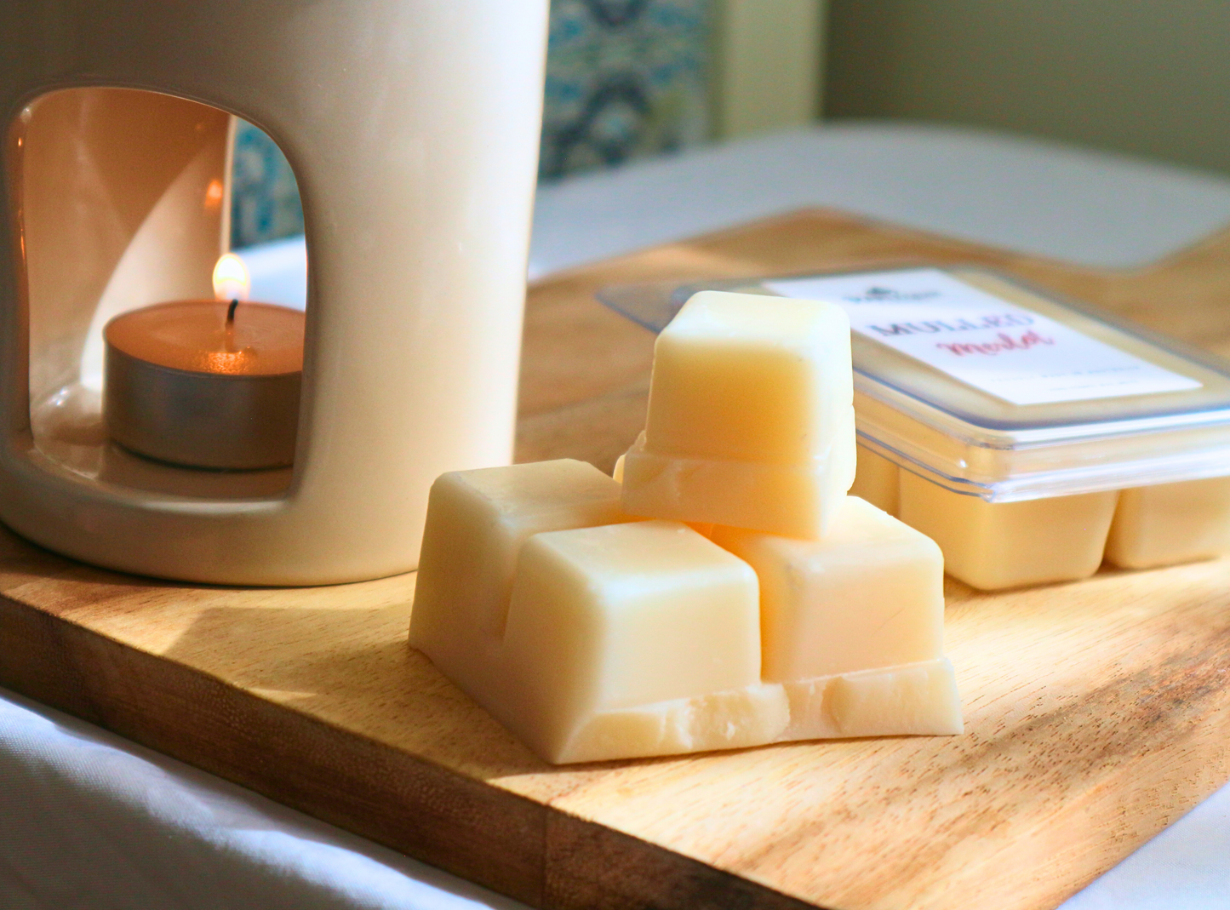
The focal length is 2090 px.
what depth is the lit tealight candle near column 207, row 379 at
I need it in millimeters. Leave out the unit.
347
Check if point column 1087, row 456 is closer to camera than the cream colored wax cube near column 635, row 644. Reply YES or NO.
NO
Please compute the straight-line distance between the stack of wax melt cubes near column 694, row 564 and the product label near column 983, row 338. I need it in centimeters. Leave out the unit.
11.3
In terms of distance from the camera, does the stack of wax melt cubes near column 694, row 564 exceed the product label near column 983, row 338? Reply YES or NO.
NO
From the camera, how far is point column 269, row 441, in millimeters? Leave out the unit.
356
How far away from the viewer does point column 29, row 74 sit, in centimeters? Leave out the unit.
32.5
